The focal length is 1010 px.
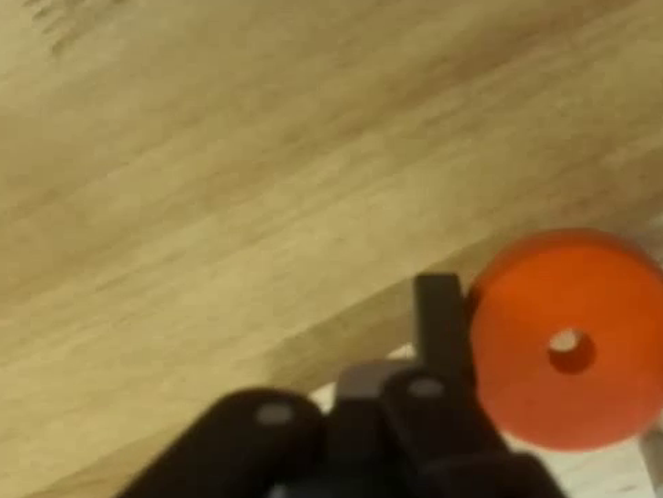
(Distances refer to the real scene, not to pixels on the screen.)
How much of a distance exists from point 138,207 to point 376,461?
106 mm

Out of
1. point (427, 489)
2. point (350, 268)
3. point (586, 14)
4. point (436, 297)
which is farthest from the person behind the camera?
point (350, 268)

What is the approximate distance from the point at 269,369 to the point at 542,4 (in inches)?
3.65

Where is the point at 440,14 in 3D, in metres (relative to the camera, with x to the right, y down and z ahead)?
(0.021, -0.044, 0.189)

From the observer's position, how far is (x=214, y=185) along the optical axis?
20.6 cm

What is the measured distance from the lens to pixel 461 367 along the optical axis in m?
0.133

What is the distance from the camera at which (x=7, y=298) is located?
8.66 inches

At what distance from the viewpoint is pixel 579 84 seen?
0.189 meters

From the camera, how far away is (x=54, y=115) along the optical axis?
0.207 meters

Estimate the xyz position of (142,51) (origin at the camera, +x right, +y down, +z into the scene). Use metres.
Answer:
(-0.037, -0.039, 0.201)

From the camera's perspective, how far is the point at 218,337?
0.215 meters

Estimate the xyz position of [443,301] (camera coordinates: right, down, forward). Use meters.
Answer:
(0.017, 0.008, 0.153)

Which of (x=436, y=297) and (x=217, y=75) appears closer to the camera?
(x=436, y=297)

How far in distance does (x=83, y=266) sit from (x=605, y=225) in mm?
108

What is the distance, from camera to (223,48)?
0.198 meters

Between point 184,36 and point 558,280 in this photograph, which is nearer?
point 558,280

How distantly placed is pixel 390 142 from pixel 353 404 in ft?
0.257

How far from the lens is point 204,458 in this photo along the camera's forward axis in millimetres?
111

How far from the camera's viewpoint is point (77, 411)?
0.738ft

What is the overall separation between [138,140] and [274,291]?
4.1 cm

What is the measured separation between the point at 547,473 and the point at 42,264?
0.472 feet

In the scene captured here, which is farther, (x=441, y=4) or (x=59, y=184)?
(x=59, y=184)

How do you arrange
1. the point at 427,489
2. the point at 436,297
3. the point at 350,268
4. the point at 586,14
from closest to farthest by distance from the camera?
the point at 427,489 < the point at 436,297 < the point at 586,14 < the point at 350,268
